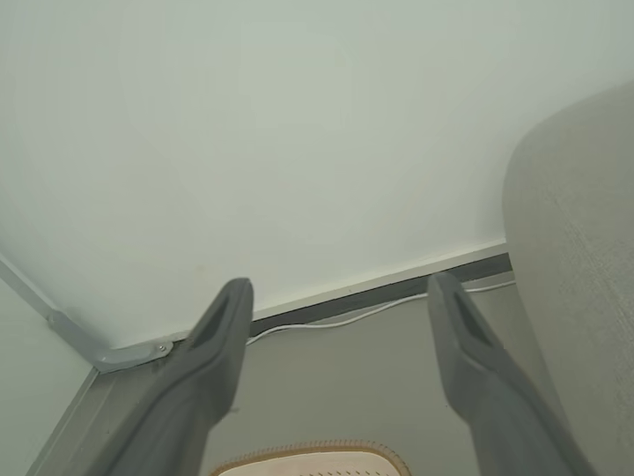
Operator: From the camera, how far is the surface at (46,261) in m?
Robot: approx. 0.922 m
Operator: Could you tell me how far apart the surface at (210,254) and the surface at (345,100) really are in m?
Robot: approx. 0.409 m
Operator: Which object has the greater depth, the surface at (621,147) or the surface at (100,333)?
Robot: the surface at (100,333)
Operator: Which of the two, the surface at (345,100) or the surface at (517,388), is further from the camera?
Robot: the surface at (345,100)
